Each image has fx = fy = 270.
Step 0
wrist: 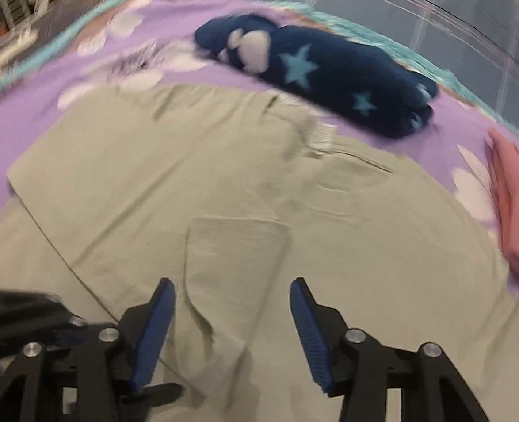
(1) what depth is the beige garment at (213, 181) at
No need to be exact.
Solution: The beige garment at (213, 181) sits 22 centimeters from the camera.
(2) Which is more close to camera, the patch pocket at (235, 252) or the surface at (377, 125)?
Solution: In the comparison between the patch pocket at (235, 252) and the surface at (377, 125), the closer to the camera is the patch pocket at (235, 252).
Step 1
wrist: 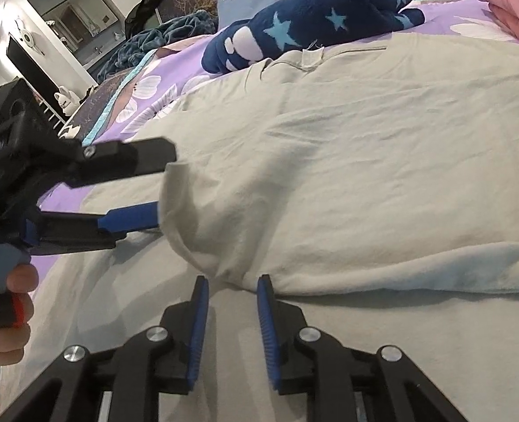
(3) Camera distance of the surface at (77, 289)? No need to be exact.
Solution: The distance between the lens and the surface at (77, 289) is 18 centimeters.
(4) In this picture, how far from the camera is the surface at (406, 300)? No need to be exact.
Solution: The distance between the lens and the surface at (406, 300) is 9 centimeters.
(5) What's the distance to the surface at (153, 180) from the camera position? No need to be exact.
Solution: The estimated depth of the surface at (153, 180) from the camera is 23 centimeters.
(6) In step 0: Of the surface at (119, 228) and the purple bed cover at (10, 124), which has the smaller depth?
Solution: From the camera's viewpoint, the closer of the surface at (119, 228) and the purple bed cover at (10, 124) is the surface at (119, 228).
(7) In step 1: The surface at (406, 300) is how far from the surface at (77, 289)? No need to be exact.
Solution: The segment joining the surface at (77, 289) and the surface at (406, 300) has a length of 23 centimeters.
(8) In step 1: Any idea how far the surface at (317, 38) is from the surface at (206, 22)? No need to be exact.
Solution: Going straight from the surface at (317, 38) to the surface at (206, 22) covers 89 centimeters.
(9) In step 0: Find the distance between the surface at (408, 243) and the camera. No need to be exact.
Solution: The z-distance from the camera to the surface at (408, 243) is 19 centimeters.
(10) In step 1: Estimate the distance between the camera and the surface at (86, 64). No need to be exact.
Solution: The surface at (86, 64) is at a depth of 247 centimeters.
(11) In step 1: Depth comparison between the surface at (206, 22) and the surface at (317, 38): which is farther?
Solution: Of the surface at (206, 22) and the surface at (317, 38), the more remote from the camera is the surface at (206, 22).
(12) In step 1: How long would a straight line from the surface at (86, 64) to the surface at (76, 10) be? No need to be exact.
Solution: The distance from the surface at (86, 64) to the surface at (76, 10) is 114 centimeters.
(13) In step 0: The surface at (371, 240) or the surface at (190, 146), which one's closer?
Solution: Of the surface at (190, 146) and the surface at (371, 240), the lower depth value goes to the surface at (371, 240).
